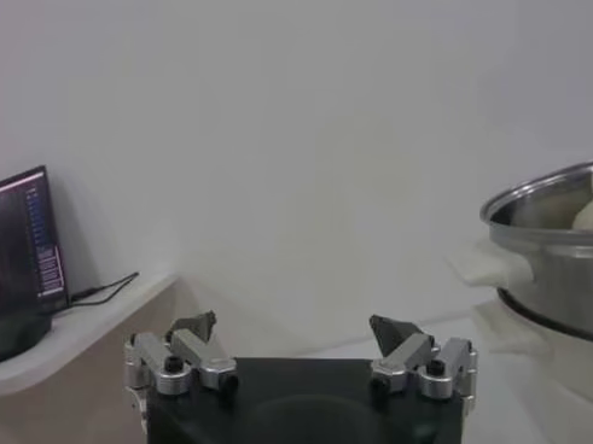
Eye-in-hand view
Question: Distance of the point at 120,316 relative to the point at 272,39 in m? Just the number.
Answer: 0.47

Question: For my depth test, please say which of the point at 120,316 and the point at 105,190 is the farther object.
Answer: point at 105,190

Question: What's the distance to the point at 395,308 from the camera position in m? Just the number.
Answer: 0.66

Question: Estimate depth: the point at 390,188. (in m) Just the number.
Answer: 0.63

